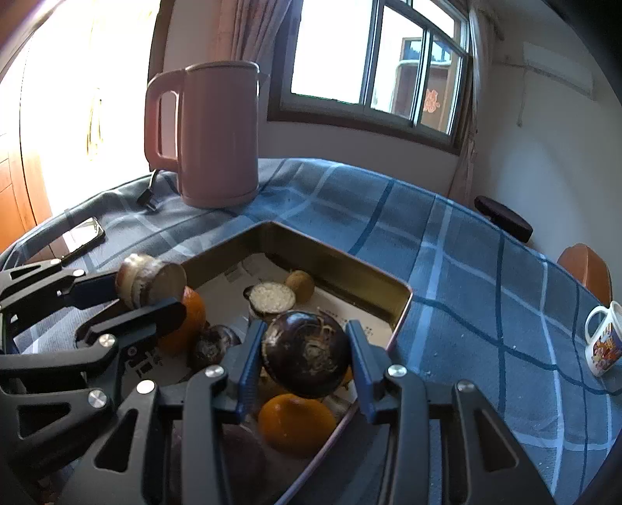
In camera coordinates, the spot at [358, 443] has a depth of 11.1 cm.
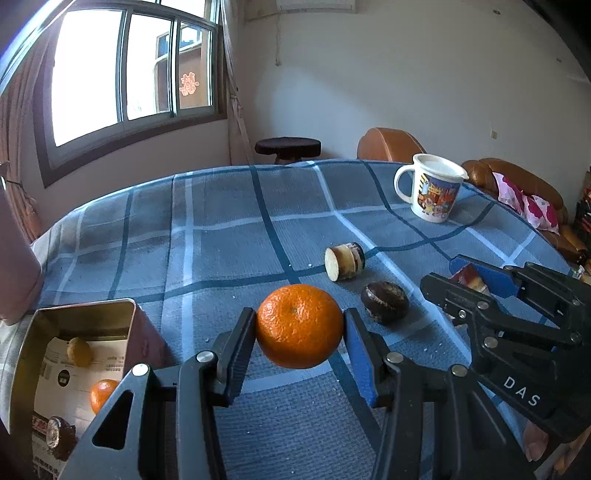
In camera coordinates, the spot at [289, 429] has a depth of 11.0 cm.
